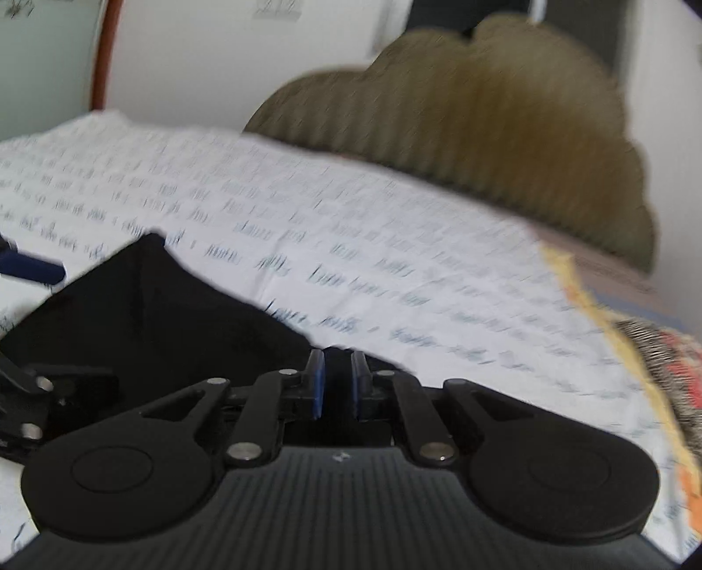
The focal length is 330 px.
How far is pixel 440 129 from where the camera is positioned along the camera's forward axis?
101.1cm

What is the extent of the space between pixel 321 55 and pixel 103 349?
1.127 m

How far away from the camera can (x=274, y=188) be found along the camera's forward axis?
20.63 inches

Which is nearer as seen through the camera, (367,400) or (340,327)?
(367,400)

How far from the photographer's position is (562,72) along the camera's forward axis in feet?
2.727

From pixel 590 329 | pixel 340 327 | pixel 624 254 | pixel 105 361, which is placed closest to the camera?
pixel 105 361

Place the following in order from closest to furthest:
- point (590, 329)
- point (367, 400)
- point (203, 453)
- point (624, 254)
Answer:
1. point (203, 453)
2. point (367, 400)
3. point (590, 329)
4. point (624, 254)

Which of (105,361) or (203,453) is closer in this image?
(203,453)

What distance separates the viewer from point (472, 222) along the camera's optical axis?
654 mm

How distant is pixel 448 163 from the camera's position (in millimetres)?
1075

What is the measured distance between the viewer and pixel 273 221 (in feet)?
1.363

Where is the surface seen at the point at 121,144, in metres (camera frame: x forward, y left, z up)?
(0.575, 0.512, 0.316)

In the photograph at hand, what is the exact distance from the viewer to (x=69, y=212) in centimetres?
31.7

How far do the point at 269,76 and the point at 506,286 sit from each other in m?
1.036

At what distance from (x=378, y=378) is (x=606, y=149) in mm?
1502

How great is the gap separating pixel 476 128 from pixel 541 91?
31.8 cm

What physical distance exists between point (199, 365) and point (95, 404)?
0.072 metres

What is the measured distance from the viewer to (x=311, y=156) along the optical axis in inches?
28.30

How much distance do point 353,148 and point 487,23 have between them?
0.699 m

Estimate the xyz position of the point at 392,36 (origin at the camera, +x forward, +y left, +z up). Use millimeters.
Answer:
(897, -170, 853)

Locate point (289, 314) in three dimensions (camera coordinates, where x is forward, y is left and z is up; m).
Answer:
(0.278, 0.047, -0.029)

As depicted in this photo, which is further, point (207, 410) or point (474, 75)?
point (474, 75)

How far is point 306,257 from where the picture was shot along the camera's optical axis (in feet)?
1.186
